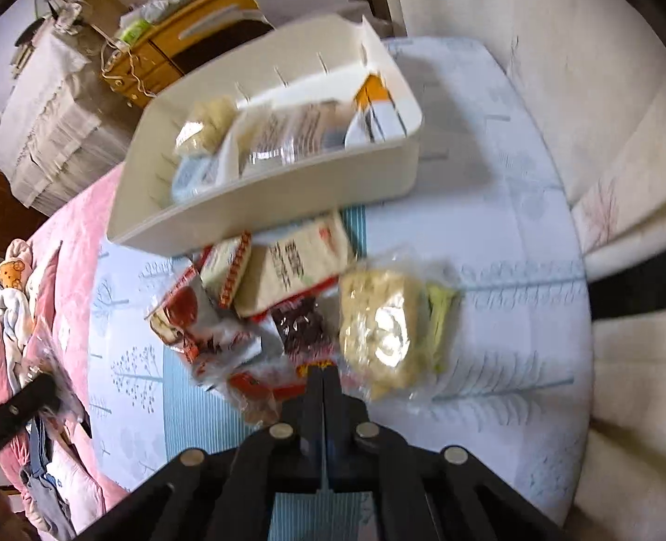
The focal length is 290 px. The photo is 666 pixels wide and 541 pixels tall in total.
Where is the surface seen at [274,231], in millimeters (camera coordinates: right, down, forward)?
(-58, -40, 280)

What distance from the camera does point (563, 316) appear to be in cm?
18.7

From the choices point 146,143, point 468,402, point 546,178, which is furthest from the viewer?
point 146,143

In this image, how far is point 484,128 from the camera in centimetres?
25.3

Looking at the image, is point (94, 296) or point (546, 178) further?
point (94, 296)

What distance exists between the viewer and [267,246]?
0.875 ft

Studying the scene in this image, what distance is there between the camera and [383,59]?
0.230 meters

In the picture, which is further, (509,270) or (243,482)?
(509,270)

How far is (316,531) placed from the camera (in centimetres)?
18.8

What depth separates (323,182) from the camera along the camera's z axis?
21.5cm

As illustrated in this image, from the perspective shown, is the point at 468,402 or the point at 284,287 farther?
the point at 284,287

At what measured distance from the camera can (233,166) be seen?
26.7 cm

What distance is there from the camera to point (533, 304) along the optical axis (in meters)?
0.198

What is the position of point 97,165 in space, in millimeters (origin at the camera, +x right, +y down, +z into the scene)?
(-1383, -678, 1192)

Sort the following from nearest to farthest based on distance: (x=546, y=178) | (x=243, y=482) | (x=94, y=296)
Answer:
1. (x=243, y=482)
2. (x=546, y=178)
3. (x=94, y=296)

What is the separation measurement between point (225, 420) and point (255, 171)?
24.9cm

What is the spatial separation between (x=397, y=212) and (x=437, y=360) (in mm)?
133

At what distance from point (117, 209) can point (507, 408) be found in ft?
1.402

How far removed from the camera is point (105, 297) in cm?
35.0

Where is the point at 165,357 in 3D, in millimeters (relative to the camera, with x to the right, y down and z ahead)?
(-197, 98, 283)

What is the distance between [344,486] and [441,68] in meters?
0.426

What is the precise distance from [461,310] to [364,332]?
8.5 cm

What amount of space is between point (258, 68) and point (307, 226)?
0.831 ft
